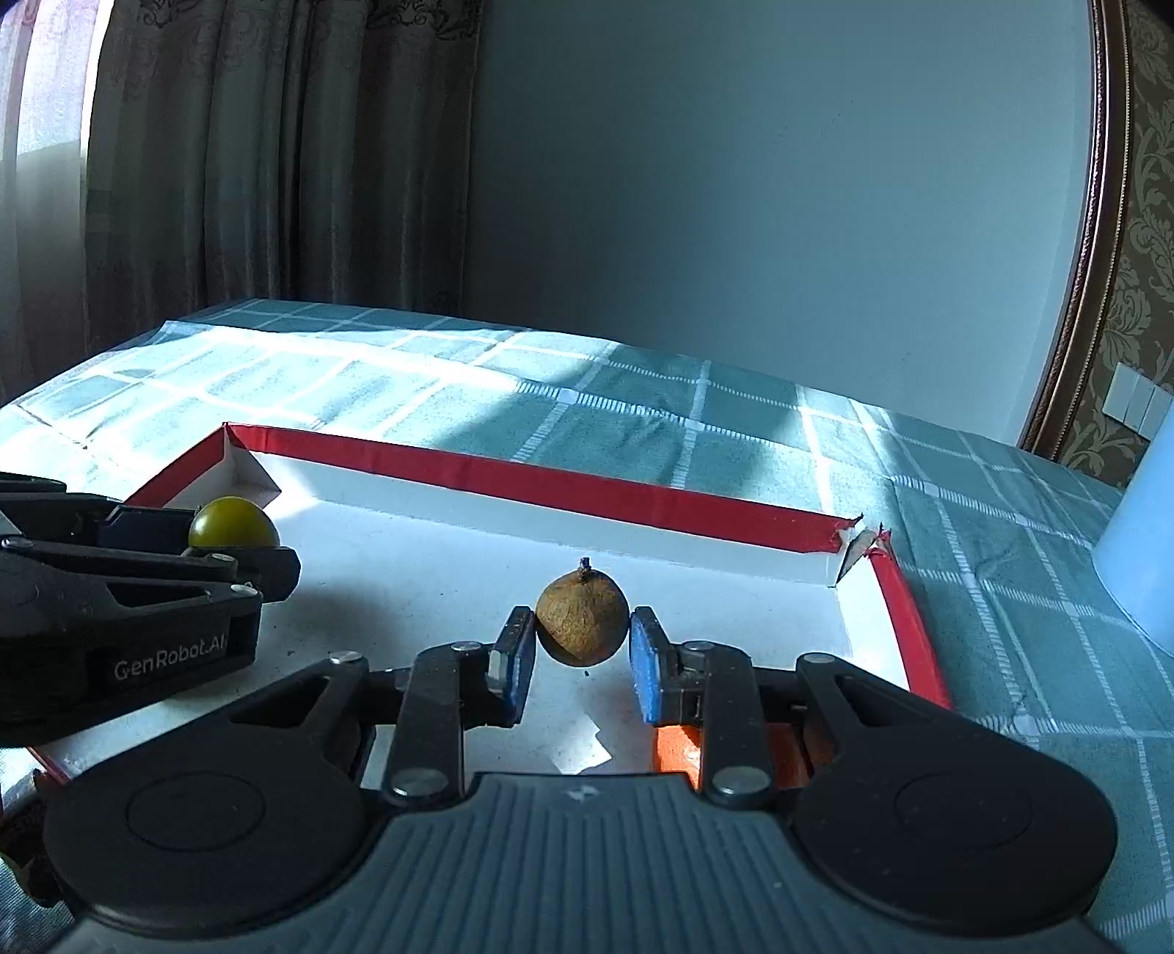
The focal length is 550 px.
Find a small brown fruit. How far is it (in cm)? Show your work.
Pixel: (580, 610)
Opposite edges: (544, 648), (619, 589)
Apparent span = √((619 - 544)² + (648 - 589)²) = 95 px
Physical span ≈ 2.5 cm
Distance = focal length · physical span / apparent span = 550 · 2.5 / 95 = 14.5 cm
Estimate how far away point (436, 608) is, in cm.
20.2
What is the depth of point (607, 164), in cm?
95.3
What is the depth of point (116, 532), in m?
0.130
